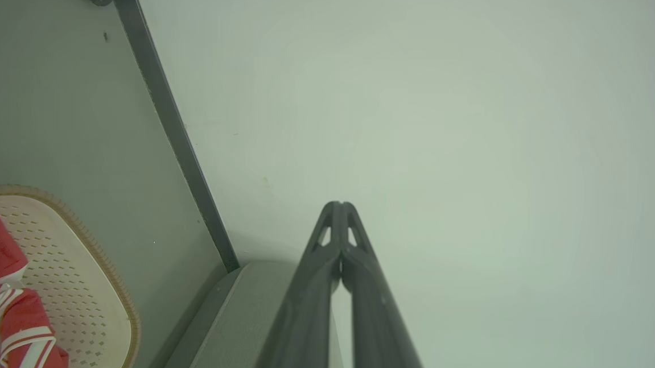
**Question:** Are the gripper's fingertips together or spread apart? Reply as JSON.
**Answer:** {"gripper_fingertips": "together"}

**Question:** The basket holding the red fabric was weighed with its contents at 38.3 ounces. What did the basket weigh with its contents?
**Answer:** 38.3 ounces

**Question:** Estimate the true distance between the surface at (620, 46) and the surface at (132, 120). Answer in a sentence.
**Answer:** That's roughly 35.2 in.

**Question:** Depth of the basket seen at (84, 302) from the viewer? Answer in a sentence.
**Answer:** The camera is 13.7 in from the basket seen at (84, 302).

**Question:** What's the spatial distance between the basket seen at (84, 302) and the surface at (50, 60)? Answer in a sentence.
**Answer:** I get 14.5 in.

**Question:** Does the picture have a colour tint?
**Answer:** Yes, the whole picture has a pale greenish tint.

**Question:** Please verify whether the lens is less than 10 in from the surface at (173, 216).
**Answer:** no

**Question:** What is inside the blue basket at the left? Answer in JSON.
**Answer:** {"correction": "the basket is beige, not blue", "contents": "red fabric with white stripes"}

